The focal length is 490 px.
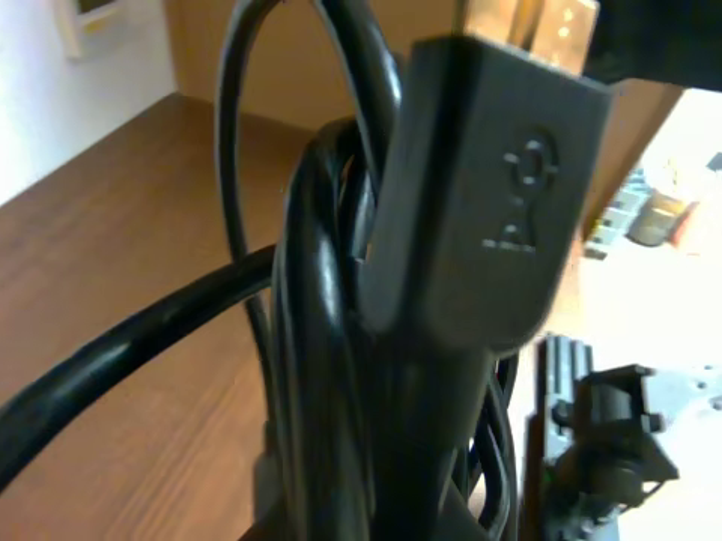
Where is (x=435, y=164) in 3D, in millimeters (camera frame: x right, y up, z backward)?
(9, 13, -61)

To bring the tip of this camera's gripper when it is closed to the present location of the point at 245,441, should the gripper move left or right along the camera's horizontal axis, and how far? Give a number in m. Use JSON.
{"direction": "left", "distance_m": 0.115}

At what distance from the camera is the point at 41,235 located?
648 mm

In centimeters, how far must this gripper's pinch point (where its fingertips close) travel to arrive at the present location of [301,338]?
3.6

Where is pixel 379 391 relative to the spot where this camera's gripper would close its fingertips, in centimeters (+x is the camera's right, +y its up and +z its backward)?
(0.0, 1.7, 2.6)

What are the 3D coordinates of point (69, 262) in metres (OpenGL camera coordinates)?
(-0.363, 0.010, -0.621)

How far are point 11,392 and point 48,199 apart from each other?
32.0 cm

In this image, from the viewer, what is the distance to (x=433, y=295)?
0.065 meters

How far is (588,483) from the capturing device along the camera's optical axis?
39.5 centimetres

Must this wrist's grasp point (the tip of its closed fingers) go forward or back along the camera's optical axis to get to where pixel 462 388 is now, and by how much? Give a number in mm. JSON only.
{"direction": "back", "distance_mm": 26}

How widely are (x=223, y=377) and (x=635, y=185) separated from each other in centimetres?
194.6

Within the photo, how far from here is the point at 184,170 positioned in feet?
2.597

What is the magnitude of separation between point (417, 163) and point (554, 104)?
19mm

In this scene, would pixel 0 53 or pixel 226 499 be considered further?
pixel 0 53

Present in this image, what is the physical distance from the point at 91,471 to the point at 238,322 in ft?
0.681

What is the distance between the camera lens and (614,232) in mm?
2025

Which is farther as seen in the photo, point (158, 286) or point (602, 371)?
point (158, 286)

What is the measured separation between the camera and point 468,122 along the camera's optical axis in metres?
0.059

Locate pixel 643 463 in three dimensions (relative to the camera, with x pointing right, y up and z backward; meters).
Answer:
(0.216, -0.148, -0.362)

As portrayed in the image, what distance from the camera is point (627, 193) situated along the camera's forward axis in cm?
190.6

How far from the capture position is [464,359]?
68 mm

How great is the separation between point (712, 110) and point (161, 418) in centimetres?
242.2

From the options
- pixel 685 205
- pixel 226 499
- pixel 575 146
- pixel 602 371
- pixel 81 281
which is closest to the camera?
pixel 575 146

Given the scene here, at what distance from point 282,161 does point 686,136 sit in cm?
206.8

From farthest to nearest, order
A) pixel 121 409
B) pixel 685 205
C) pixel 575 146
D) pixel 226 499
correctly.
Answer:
1. pixel 685 205
2. pixel 121 409
3. pixel 226 499
4. pixel 575 146

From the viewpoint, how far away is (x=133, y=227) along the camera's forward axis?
2.233 ft

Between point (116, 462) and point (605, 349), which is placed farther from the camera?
point (605, 349)
